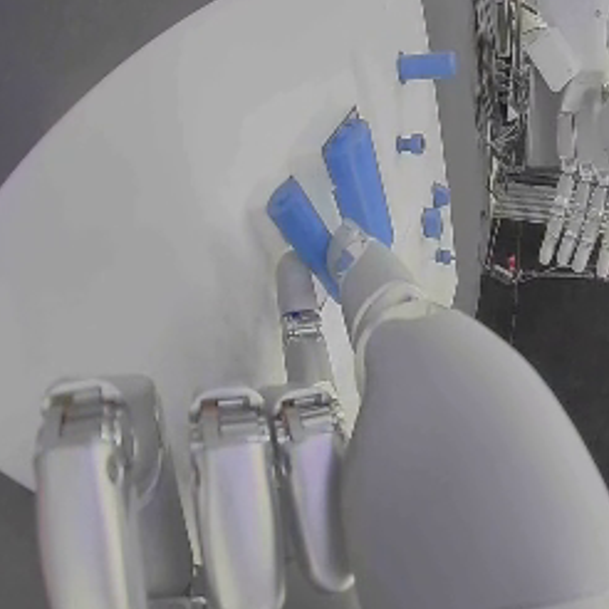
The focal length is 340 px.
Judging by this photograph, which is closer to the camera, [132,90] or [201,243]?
[132,90]

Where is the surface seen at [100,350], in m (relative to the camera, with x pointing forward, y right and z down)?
(0.102, -0.068, 0.010)

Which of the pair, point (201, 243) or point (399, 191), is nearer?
point (201, 243)

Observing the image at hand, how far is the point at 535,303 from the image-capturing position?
3.291 feet

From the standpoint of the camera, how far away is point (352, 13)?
0.19 m

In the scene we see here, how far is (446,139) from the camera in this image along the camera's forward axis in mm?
390

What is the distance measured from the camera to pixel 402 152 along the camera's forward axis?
0.26 metres

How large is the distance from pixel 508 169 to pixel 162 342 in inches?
40.67

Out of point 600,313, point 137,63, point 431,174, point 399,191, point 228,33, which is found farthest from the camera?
point 600,313

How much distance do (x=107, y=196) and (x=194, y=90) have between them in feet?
0.15

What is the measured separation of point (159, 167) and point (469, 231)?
1.880 feet

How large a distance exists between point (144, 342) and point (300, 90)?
12.2cm

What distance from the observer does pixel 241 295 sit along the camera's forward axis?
0.488ft

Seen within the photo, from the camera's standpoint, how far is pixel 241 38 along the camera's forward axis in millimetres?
133

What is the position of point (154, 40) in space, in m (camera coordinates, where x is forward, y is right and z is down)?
(0.105, -0.057, -0.076)

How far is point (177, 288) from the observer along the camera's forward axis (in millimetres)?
124

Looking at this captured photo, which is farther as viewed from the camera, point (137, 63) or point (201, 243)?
point (201, 243)

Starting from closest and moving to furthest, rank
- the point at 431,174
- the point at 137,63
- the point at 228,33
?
1. the point at 137,63
2. the point at 228,33
3. the point at 431,174

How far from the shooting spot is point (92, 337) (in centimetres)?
10.0

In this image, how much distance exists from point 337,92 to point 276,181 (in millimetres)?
70

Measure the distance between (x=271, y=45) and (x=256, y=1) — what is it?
1.9cm

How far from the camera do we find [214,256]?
13.6 cm

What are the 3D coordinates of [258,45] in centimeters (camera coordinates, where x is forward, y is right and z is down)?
(14.0, -2.5, -9.5)
